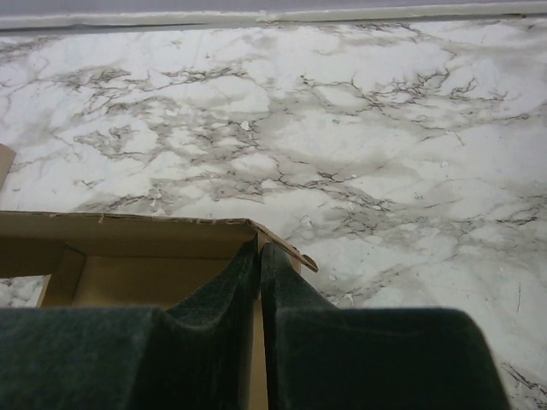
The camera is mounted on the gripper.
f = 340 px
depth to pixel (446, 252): 26.4 centimeters.
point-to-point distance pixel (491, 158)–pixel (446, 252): 9.9 centimeters.
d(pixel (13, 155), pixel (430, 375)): 45.8 centimeters.
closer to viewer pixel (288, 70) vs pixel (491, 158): Pixel (491, 158).
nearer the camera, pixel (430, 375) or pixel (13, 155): Pixel (430, 375).
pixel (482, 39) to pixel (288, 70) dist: 20.4 centimeters.
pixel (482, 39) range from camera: 34.6 centimeters.
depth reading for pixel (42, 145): 36.9 centimeters.
